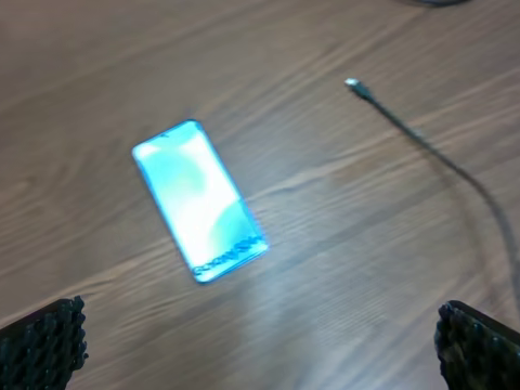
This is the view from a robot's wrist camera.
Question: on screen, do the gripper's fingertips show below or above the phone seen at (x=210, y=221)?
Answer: Below.

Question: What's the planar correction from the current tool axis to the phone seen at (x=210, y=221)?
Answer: 0.037 m left and 0.100 m down.

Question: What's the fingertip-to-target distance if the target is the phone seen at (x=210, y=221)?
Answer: ~0.248 m.

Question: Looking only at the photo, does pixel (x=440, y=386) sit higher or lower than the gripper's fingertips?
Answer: Lower.

